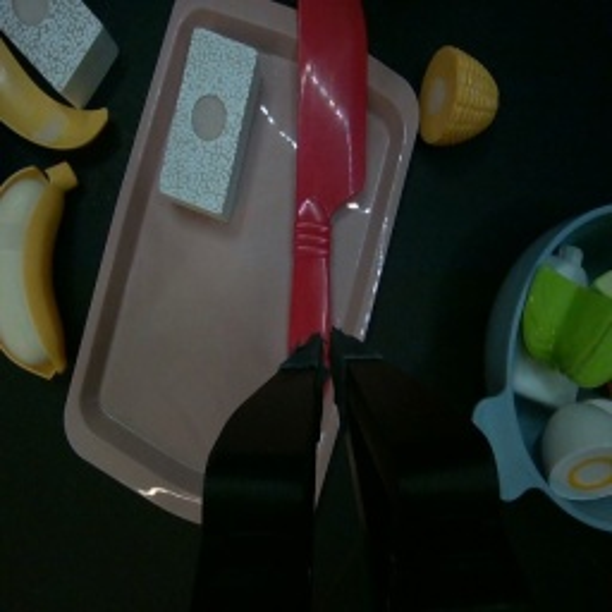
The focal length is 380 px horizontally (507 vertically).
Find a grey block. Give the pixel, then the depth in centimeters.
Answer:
[221,115], 20.1 centimeters

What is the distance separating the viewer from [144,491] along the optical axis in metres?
0.209

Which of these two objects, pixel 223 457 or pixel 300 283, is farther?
pixel 300 283

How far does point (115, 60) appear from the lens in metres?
0.223

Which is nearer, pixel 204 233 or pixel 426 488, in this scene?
pixel 426 488

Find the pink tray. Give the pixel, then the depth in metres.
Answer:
(144, 359), 0.219 metres

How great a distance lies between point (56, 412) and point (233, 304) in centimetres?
11.6

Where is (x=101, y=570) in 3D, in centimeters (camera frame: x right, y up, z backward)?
(-12.2, -11.8, -22.0)

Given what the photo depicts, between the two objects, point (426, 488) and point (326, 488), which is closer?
point (426, 488)

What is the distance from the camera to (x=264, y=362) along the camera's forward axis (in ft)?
0.727

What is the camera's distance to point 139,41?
0.224m

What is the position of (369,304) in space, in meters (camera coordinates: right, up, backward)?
(0.035, 0.000, -0.215)

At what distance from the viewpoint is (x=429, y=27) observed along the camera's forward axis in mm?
226

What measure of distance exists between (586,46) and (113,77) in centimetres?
28.9

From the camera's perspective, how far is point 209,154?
0.659ft

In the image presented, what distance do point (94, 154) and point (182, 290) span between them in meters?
0.081

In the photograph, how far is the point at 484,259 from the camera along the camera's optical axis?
0.737ft

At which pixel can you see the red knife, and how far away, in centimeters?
(319, 144), 21.3 centimeters

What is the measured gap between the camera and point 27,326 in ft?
0.656

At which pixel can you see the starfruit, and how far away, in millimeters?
(555, 311), 173 millimeters

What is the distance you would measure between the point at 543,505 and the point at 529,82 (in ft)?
0.634
